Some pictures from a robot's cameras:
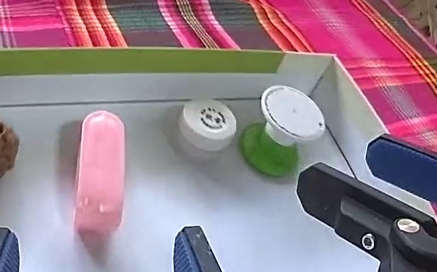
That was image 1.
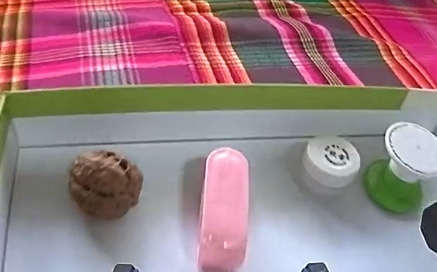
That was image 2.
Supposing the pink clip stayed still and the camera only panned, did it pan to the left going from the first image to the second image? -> Yes
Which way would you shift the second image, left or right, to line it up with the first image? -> Left
